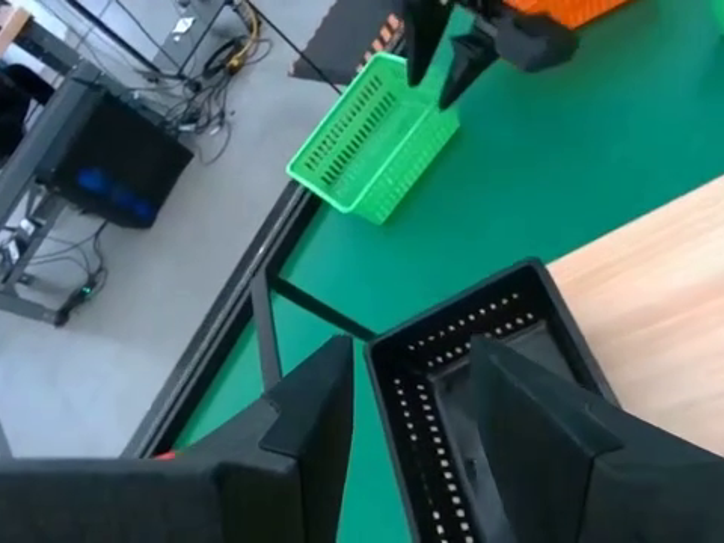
Q: How far is the surface at <236, 341> from me, looking through this camera, in centimeters? Answer in a sentence.
A: Along the camera's viewing axis, the surface at <236, 341> is 51.0 cm out.
Q: How far is the surface at <350, 415> from me, looking through this camera, in centimeters? Answer in a sentence.
A: Along the camera's viewing axis, the surface at <350, 415> is 9.5 cm out.
Q: How far is the surface at <15, 134> from me, looking through this camera, in centimeters? Answer in a sentence.
A: Along the camera's viewing axis, the surface at <15, 134> is 207.9 cm out.
Q: How far is the surface at <652, 171> from me, looking through this camera, in centimeters? Answer in a sentence.
A: Along the camera's viewing axis, the surface at <652, 171> is 34.8 cm out.
Q: How far is the surface at <174, 258> from me, looking through this camera, in centimeters? Answer in a sentence.
A: Along the camera's viewing axis, the surface at <174, 258> is 218.2 cm out.
Q: How far is the surface at <322, 27> from me, looking through this camera, in centimeters? Answer in a sentence.
A: Along the camera's viewing axis, the surface at <322, 27> is 219.6 cm out.
Q: How far away from the viewer does the surface at <585, 101> sit, in centimeters? Tell me briefly.
A: The scene depth at the surface at <585, 101> is 40.1 cm.
Q: I need the actual distance from the surface at <322, 27> to the surface at <236, 341>, not the on-screen one. Use centimeters. Reply in plain English.
A: Straight-line distance, the surface at <322, 27> to the surface at <236, 341>: 204.9 cm.
